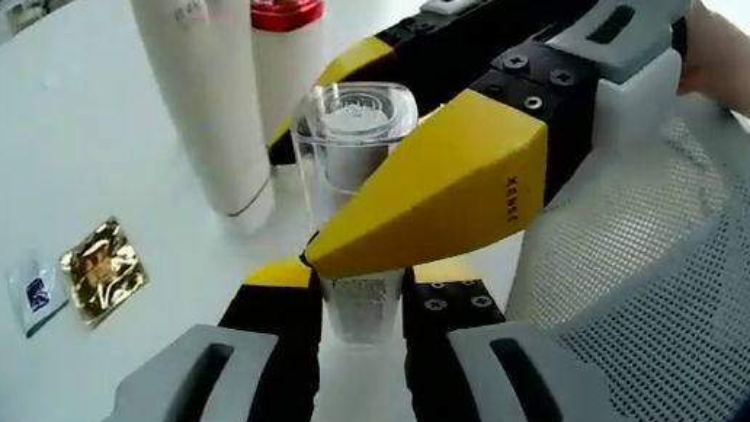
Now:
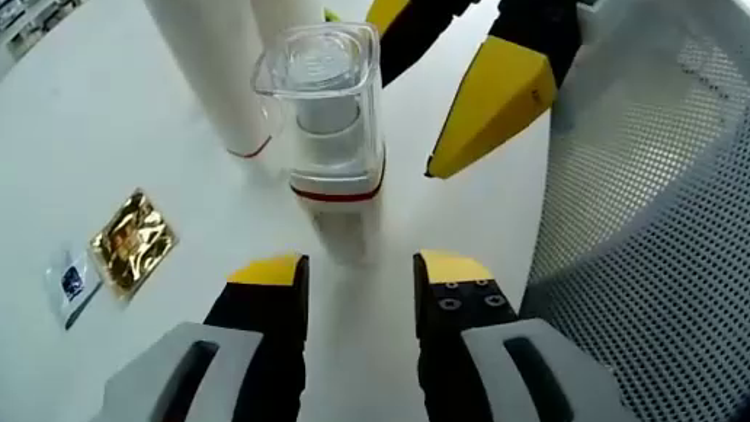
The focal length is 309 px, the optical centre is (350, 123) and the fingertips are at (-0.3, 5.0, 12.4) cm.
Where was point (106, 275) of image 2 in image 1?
[73, 296]
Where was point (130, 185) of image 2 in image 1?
[105, 211]
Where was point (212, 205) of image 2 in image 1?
[187, 252]
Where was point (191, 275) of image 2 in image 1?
[165, 312]
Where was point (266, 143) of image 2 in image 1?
[247, 207]
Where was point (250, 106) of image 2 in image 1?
[238, 172]
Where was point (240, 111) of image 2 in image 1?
[227, 173]
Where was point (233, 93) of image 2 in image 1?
[223, 156]
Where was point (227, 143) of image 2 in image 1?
[210, 198]
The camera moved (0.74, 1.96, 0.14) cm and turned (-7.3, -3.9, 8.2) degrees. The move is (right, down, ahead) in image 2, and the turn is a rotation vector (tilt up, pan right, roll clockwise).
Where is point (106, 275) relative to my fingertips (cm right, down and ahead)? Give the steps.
In image 1: (73, 296)
Lens distortion: too large to triangulate
Estimated depth ~ 13.9 cm
Right of the camera ~ -16.3 cm
Down from the camera ~ 10.2 cm
Offset = (right, down, depth) - fingertips = (-16.3, 10.2, 13.9) - (-0.3, 5.0, 12.4) = (-16.0, 5.2, 1.5) cm
Would closing now pinch that exact spot? no
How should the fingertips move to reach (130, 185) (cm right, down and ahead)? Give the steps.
In image 1: (105, 211)
Lens distortion: too large to triangulate
Estimated depth ~ 18.9 cm
Right of the camera ~ -16.9 cm
Down from the camera ~ 4.7 cm
Offset = (right, down, depth) - fingertips = (-16.9, 4.7, 18.9) - (-0.3, 5.0, 12.4) = (-16.6, -0.3, 6.5) cm
Would closing now pinch that exact spot? no
